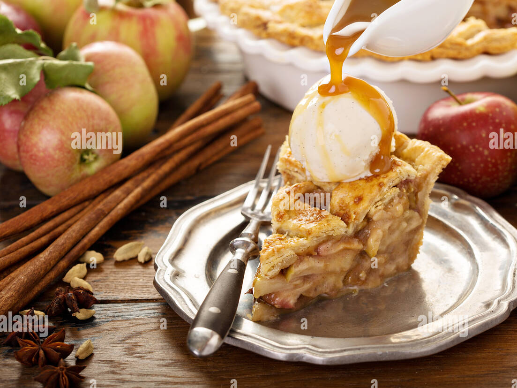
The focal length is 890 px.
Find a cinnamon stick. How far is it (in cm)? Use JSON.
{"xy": [126, 205], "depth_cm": 60.2}
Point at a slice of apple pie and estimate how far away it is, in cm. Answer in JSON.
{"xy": [343, 229], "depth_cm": 51.3}
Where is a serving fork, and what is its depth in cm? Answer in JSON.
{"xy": [234, 271], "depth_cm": 50.0}
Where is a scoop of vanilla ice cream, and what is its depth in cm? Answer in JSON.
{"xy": [334, 136], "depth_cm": 51.5}
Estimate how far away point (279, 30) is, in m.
0.711
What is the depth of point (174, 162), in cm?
65.4
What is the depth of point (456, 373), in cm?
46.8
